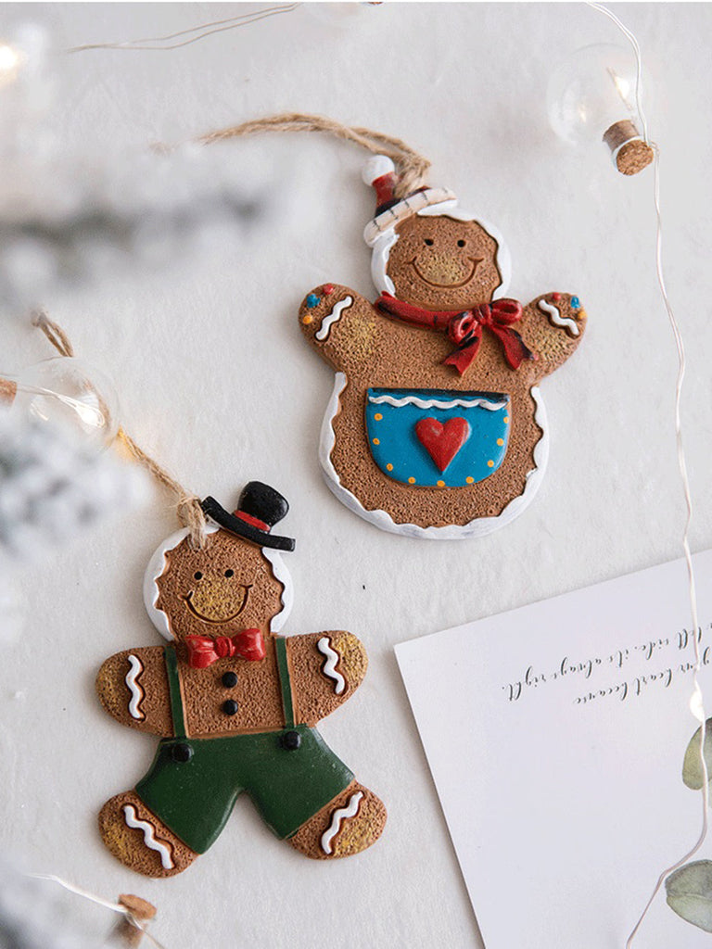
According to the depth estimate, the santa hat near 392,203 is 40.2 cm from the camera.
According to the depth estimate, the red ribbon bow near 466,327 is 39.3 cm from the camera.
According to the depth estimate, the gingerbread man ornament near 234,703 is 36.6 cm from the camera.
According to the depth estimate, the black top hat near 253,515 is 37.7 cm from the camera.
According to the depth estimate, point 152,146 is 40.7 cm from the camera.
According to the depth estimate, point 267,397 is 39.4 cm from the camera.
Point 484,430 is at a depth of 38.9 cm.
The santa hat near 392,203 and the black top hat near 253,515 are 9.5 cm apart.
